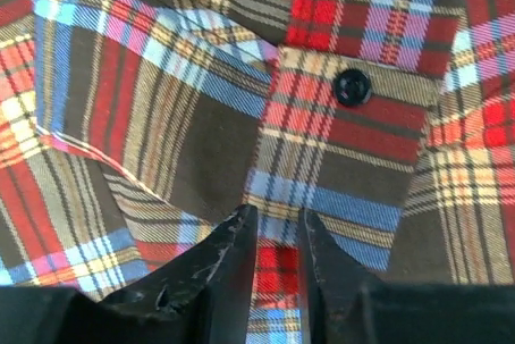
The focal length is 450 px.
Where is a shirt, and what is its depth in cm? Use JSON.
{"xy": [134, 119], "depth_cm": 15.5}
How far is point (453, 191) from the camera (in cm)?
17.0
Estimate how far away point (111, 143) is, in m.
0.16
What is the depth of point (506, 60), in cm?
16.0
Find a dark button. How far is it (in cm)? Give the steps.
Pixel: (352, 86)
Edge pixels: (331, 87), (371, 87)
Apparent size = 371 − 331 = 40 px
Physical size ≈ 1.3 cm
Distance = focal length × physical size / apparent size = 450 × 1.3 / 40 = 14.6 cm
